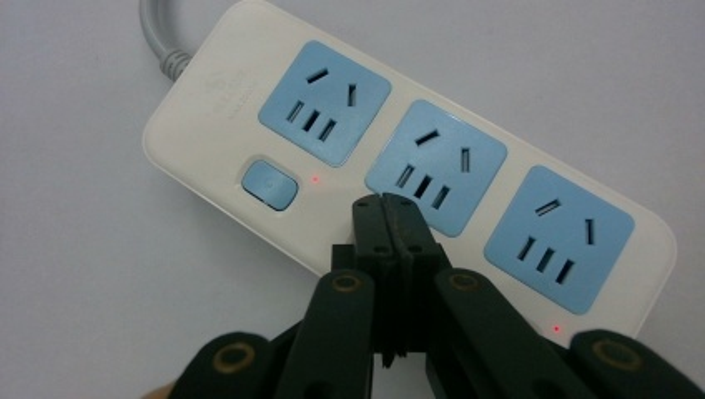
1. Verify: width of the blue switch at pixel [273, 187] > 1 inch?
no
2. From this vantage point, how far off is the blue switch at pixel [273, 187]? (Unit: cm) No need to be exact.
about 12 centimeters
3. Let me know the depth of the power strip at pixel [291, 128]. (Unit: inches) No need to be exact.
about 5 inches
